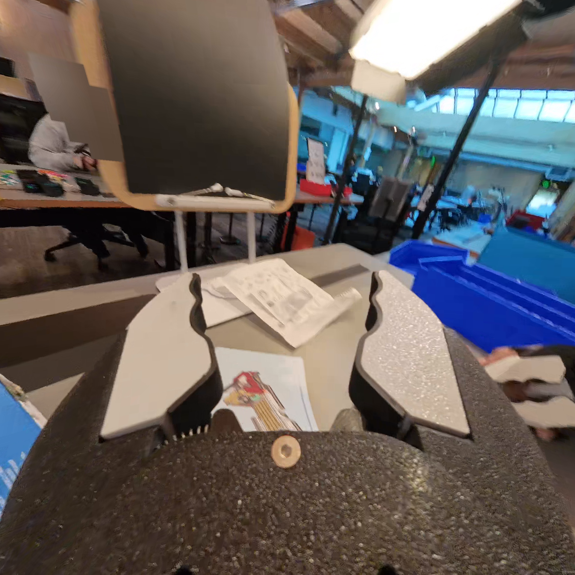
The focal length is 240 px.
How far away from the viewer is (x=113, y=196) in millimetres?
1318

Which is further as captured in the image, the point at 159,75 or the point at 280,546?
the point at 159,75

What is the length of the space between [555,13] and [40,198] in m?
2.451

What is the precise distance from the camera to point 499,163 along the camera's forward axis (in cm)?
488.1

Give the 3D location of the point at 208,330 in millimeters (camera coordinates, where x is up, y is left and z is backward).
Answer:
(-66, 122, -372)

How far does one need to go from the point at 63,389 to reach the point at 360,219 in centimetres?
225.8

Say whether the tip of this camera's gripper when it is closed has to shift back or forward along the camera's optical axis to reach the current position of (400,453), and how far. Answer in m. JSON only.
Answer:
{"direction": "back", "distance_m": 0.095}

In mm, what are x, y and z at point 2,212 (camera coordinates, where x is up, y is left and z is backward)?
(342, 1301, -1101)

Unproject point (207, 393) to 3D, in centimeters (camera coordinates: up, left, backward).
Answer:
(-3.1, 2.3, -7.1)

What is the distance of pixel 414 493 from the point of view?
0.144 ft

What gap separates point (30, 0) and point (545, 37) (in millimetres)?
7903

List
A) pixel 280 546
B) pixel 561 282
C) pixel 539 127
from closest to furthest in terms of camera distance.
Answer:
pixel 280 546, pixel 561 282, pixel 539 127

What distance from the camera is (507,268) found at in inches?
33.27

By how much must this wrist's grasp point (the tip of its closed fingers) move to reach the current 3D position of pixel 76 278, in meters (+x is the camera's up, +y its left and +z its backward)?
(0.056, 1.526, -1.599)

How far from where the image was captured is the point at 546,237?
0.882m

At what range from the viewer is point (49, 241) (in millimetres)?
2122

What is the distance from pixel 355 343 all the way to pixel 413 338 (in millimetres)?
352

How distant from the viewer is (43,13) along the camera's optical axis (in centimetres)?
397.5

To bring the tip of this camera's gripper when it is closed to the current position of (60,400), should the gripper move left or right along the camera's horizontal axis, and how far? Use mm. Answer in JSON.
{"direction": "left", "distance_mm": 227}

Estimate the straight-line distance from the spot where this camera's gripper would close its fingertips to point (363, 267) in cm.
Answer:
64.1

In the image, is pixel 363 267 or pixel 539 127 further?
pixel 539 127

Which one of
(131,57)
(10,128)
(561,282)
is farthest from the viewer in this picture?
(10,128)

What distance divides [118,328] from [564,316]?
0.800 m

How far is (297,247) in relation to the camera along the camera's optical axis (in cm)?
280.4

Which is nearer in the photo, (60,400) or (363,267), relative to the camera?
(60,400)

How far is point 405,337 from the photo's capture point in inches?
3.21

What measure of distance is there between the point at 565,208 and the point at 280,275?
5.285 m
